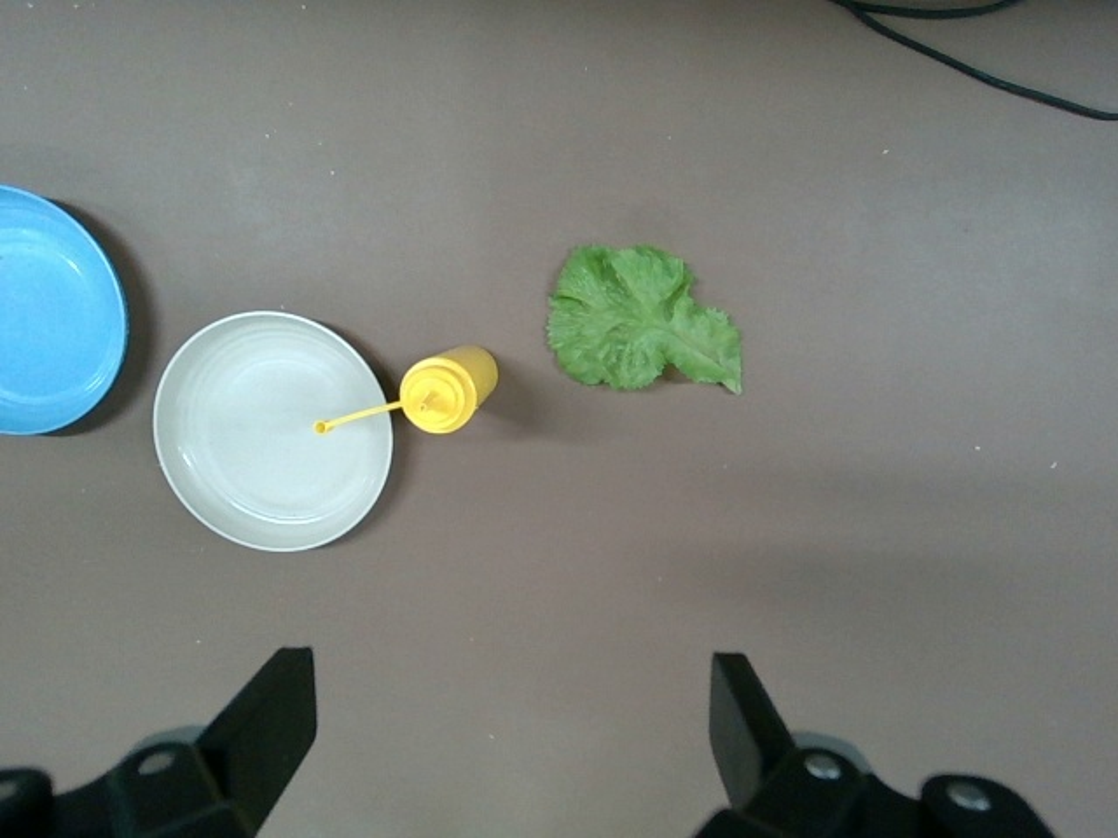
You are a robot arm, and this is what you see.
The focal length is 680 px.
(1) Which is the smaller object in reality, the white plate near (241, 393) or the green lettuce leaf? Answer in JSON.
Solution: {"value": "green lettuce leaf"}
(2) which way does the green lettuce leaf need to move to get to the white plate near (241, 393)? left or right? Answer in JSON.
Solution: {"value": "left"}
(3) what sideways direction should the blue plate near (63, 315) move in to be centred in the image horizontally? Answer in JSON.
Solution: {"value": "right"}
